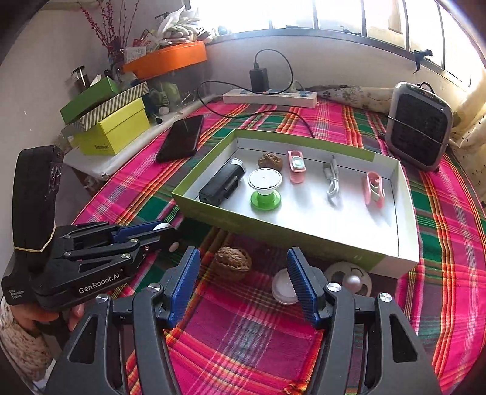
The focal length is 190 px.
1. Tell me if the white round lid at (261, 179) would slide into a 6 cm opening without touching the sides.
Yes.
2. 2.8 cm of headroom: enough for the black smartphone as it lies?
Yes.
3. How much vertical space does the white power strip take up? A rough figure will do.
3 cm.
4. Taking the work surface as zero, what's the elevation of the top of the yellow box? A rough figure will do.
8 cm.
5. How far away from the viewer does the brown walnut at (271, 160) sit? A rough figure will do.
22 cm.
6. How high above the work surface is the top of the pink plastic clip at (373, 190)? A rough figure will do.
2 cm.
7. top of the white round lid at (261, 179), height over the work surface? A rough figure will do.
3 cm.
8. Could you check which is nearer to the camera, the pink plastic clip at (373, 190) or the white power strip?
The pink plastic clip.
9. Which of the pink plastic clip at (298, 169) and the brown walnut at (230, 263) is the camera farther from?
The pink plastic clip.
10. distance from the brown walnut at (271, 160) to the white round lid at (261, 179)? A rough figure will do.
5 cm.
